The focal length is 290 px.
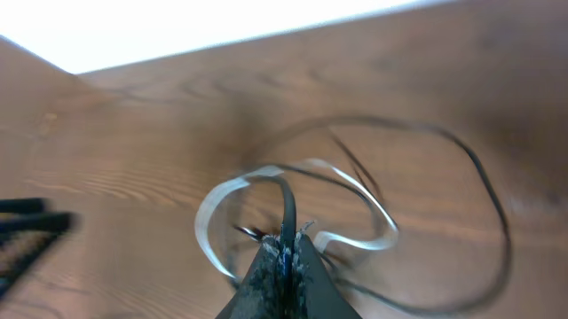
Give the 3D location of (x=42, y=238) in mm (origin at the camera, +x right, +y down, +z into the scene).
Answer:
(-193, 65, 230)

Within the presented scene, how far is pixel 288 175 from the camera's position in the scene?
17.33 inches

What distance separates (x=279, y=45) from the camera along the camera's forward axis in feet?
1.779

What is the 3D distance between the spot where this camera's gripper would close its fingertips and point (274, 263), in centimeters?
1.9

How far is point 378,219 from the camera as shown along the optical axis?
1.196 ft

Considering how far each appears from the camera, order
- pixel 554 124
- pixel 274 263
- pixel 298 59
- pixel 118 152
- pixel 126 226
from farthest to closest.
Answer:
pixel 118 152
pixel 126 226
pixel 298 59
pixel 554 124
pixel 274 263

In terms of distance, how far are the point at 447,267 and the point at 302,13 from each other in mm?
445

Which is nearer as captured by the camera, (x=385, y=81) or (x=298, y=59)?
(x=385, y=81)

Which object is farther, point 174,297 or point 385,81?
point 174,297

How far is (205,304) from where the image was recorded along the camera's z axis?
0.427 meters

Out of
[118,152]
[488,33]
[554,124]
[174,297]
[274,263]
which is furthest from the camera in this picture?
[118,152]

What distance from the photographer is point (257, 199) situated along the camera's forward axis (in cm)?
44.9

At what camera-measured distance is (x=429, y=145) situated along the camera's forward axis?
0.368 metres

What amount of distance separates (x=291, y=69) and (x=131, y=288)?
475mm

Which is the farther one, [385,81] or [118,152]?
[118,152]

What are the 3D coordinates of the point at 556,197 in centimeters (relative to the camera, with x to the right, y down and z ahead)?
(28.6, 4.1, 29.8)

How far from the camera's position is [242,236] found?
44.0cm

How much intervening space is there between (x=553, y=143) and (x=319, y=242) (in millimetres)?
290

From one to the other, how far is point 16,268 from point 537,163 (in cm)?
49.7

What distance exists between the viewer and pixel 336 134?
16.94 inches

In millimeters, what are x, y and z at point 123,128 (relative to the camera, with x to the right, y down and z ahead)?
(-367, -70, 668)

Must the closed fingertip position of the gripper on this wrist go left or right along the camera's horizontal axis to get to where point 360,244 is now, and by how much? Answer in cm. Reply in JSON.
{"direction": "right", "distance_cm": 10.1}

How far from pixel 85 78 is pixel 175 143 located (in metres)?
0.489

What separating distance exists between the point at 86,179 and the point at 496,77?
80.0cm

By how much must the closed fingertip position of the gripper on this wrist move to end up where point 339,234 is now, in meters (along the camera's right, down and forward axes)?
(0.077, 0.066, 0.284)

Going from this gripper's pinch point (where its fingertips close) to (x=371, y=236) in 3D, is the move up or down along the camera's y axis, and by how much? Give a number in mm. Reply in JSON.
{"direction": "down", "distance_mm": 63}

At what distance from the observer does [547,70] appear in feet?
1.115
